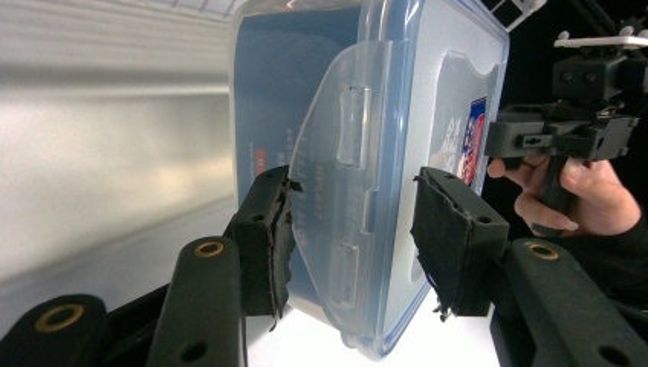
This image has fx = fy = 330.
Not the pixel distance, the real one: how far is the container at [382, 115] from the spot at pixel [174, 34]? Approx. 207mm
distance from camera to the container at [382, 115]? Approx. 91mm
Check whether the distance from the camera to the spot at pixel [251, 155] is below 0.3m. Yes
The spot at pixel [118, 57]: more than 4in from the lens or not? Yes
